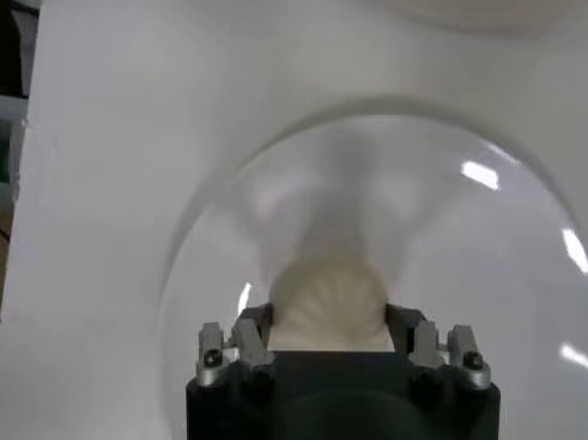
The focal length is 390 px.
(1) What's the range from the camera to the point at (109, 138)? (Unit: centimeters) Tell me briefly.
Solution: About 29.0 cm.
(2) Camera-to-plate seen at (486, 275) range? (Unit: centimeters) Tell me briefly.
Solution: The plate seen at (486, 275) sits about 29.3 cm away.
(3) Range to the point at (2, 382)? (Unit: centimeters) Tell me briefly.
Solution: 28.2 cm from the camera.
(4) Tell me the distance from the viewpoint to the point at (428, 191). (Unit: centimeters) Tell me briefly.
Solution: About 28.7 cm from the camera.
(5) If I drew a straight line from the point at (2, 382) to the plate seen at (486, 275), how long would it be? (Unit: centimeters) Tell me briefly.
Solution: My estimate is 35.9 cm.
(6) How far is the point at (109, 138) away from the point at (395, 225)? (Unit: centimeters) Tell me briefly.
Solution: It's about 21.9 cm.
